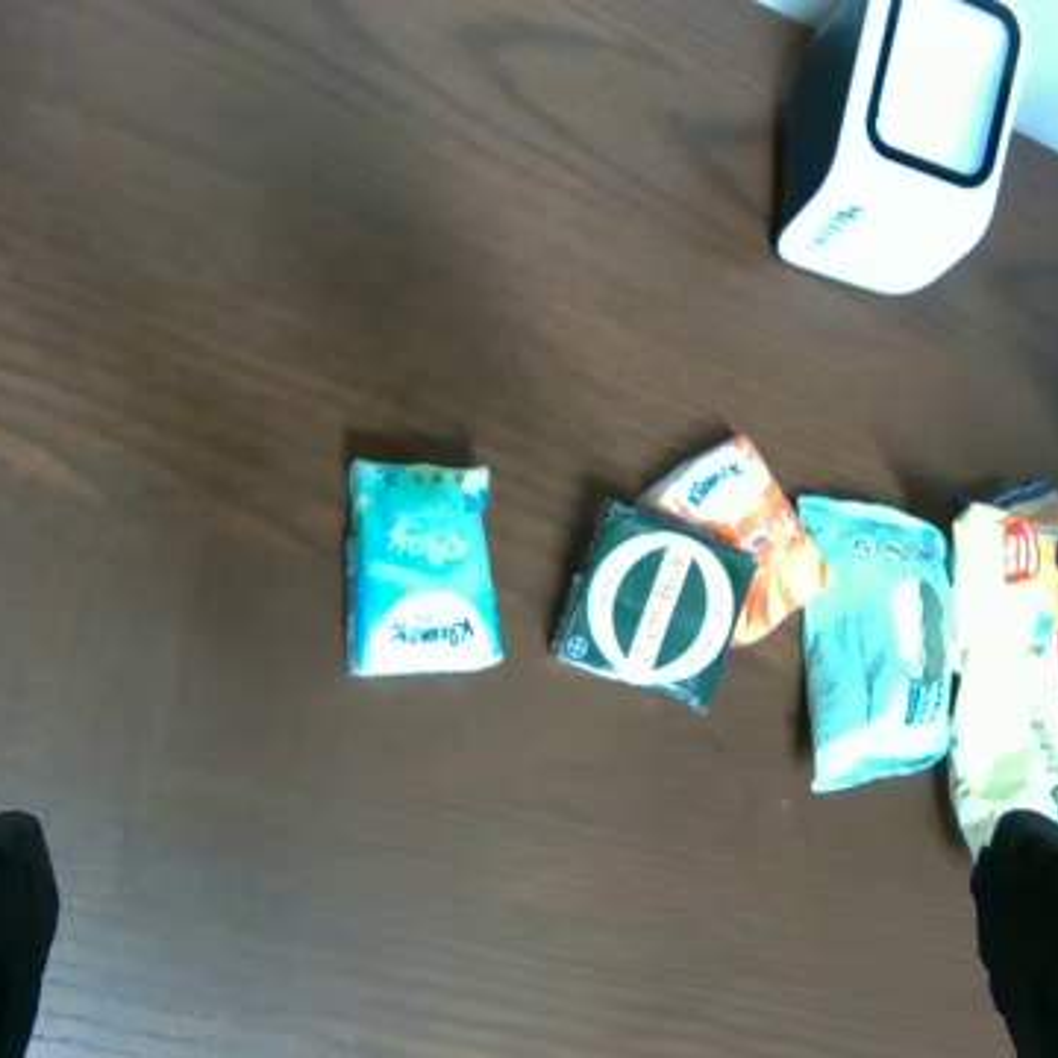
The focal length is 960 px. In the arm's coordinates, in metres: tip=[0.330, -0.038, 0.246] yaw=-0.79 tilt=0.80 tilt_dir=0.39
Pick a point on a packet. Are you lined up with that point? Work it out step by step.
Packet: at (424, 606)
Going straight down, the gripper lands at: (228, 812)
Offset right in the image: about 0.056 m
Offset up in the image: about 0.070 m
Image right, in the arm's axes = (cos(yaw), sin(yaw)) = (cos(-0.79), sin(-0.79)) = (0.704, -0.710)
Image up, in the arm's axes = (-sin(yaw), cos(yaw)) = (0.710, 0.704)
Move = offset right * image right + offset up * image up = 0.056 * (0.704, -0.710) + 0.070 * (0.710, 0.704) = (0.089, 0.010) m
Goal = tip + move = (0.330, -0.038) + (0.089, 0.010) = (0.419, -0.028) m
Distance to move = sqrt(0.089^2 + 0.010^2) = 0.090 m
Lined up (within 0.02 m)? 0.090 >= 0.02, so no
